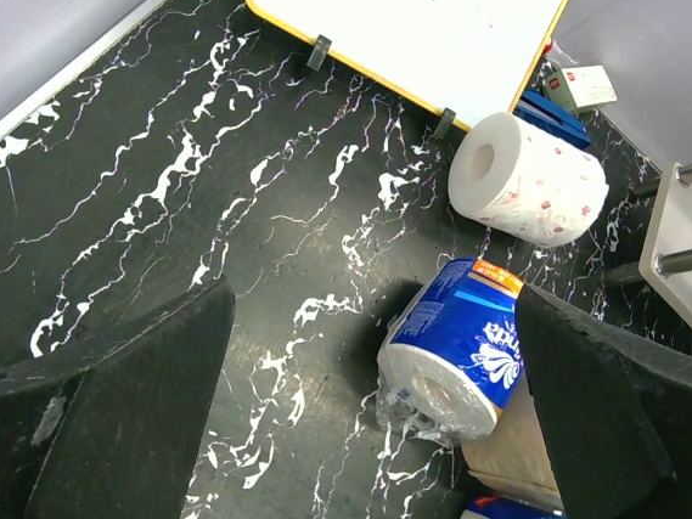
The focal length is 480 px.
How much does the wrist need to advance for the fingertips to be even with the blue roll @ <453, 350>?
7.3cm.
how much do we shift the wrist sideways to center the fingers on the blue roll @ <453, 350>
Right: 5.6cm.
